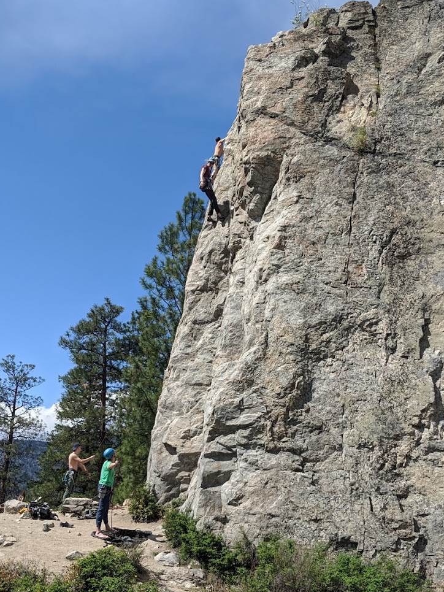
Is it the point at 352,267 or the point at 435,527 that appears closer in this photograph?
the point at 435,527

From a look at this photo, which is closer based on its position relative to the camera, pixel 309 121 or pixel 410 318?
pixel 410 318

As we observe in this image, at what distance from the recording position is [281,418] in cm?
1107

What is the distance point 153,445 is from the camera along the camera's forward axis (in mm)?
15095

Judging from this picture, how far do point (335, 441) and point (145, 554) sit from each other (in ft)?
14.1

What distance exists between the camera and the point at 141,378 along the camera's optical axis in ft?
66.7

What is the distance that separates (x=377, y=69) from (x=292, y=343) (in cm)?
800

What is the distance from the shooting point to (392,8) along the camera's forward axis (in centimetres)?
1560

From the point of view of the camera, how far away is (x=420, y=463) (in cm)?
1022

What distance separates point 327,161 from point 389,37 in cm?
446

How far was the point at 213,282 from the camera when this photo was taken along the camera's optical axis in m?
16.2

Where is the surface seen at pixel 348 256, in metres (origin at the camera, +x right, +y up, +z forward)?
(2.74, 0.86, 12.30)

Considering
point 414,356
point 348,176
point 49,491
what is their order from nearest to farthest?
point 414,356
point 348,176
point 49,491

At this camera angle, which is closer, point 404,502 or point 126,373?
point 404,502

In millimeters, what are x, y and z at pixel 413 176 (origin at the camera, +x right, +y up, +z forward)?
(4328, 2671, 12833)

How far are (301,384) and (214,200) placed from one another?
7.48 meters

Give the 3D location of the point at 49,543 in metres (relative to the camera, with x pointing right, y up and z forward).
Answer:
(-3.31, -4.77, 10.78)

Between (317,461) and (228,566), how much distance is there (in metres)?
2.52

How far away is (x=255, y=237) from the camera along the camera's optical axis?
47.0 feet

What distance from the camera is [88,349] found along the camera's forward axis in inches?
1006

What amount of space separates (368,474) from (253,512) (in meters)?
2.28

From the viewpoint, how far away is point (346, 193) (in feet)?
42.6

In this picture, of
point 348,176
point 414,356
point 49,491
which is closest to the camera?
point 414,356
